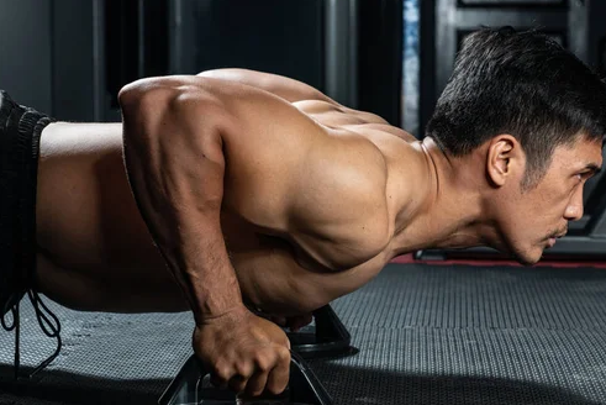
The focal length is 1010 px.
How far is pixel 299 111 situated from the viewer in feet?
4.37

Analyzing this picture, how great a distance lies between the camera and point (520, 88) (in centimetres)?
142

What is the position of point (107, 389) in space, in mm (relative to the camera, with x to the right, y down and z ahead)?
(-314, 301, 1623)

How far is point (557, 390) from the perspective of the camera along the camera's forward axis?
1625 millimetres

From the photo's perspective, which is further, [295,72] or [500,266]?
[295,72]

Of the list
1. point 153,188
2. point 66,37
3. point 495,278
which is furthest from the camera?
point 66,37

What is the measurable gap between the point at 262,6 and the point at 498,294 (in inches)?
82.7

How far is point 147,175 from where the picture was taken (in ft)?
4.29

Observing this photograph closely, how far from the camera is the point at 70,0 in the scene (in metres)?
4.21

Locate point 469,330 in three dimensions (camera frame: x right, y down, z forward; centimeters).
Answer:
(35, 27, 214)

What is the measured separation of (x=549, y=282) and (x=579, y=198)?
4.78 ft

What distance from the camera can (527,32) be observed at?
1.48 m

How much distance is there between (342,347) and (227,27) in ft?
8.70

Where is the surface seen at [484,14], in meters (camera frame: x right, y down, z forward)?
(0.87, -0.90, 4.85)

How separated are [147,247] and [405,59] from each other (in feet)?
9.62

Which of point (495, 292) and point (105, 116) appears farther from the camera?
point (105, 116)

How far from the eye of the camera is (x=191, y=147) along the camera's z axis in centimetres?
128

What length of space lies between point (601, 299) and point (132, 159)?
1632mm

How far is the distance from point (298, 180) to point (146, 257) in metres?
0.33

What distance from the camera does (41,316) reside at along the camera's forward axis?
1.69 m

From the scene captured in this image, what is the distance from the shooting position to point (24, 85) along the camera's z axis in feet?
13.8

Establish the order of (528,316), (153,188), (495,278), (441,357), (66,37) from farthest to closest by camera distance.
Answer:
(66,37) > (495,278) > (528,316) > (441,357) > (153,188)
